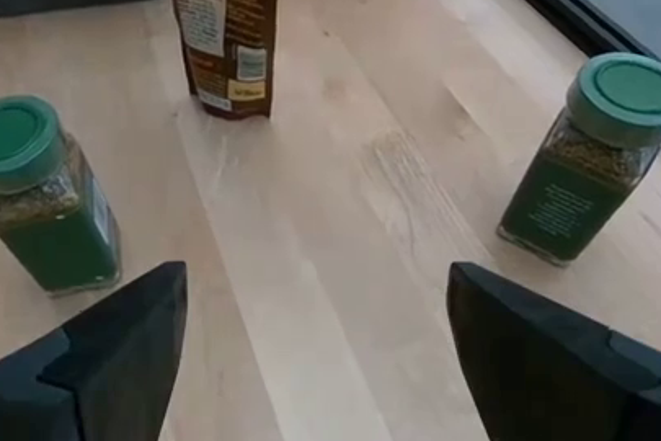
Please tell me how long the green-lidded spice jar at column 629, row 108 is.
110 mm
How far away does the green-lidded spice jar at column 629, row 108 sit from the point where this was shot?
209 mm
